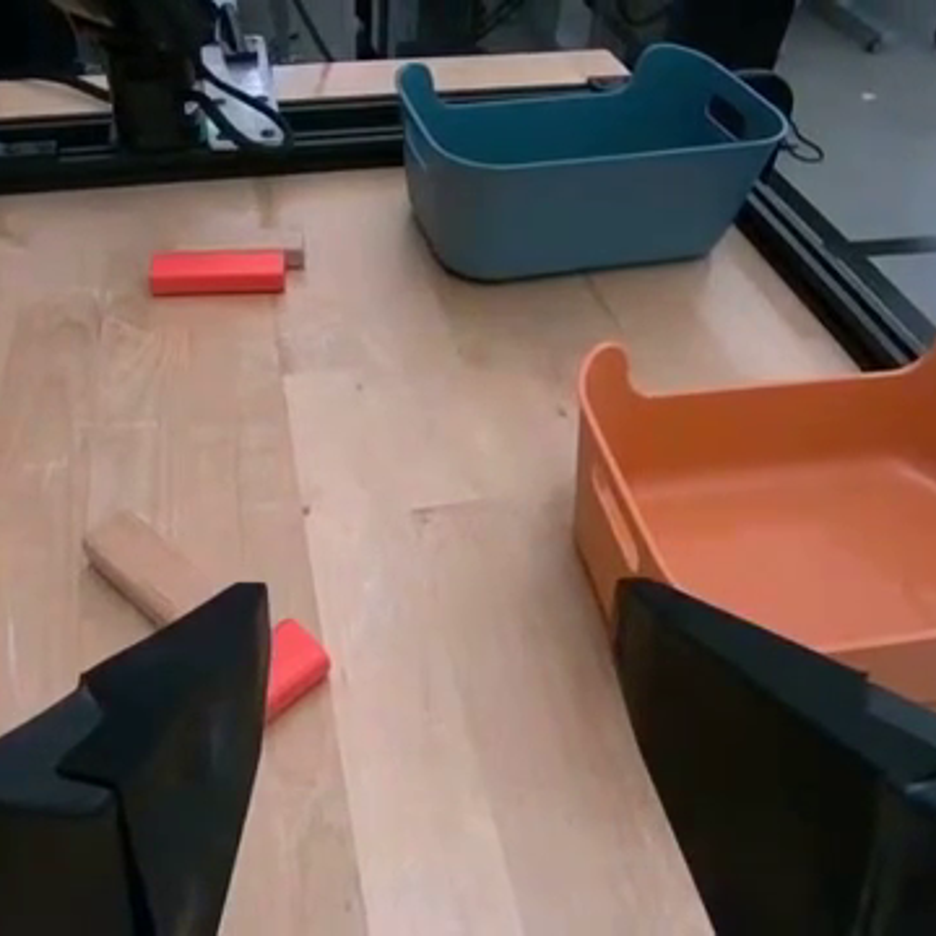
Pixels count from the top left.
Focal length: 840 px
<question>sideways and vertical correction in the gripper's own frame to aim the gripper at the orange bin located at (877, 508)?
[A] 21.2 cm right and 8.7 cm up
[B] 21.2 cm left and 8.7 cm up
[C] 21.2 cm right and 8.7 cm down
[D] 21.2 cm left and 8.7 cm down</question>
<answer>C</answer>
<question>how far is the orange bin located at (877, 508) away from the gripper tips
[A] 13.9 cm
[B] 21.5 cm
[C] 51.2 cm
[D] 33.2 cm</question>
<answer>D</answer>
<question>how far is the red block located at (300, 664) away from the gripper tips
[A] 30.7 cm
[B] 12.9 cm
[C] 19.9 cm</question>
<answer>C</answer>
